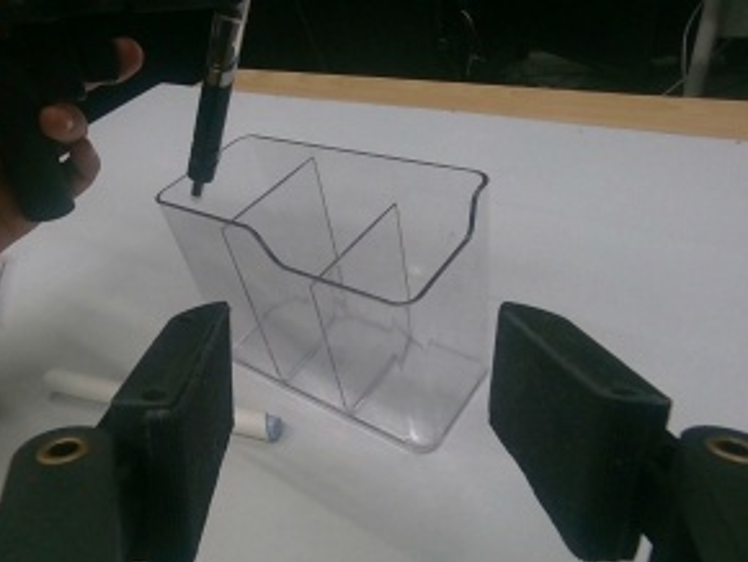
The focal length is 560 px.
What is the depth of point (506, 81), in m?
2.076
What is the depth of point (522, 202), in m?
0.356
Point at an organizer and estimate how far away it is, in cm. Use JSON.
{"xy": [339, 295], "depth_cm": 19.7}
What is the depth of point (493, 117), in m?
0.450
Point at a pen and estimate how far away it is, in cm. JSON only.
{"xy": [215, 106], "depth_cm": 20.9}
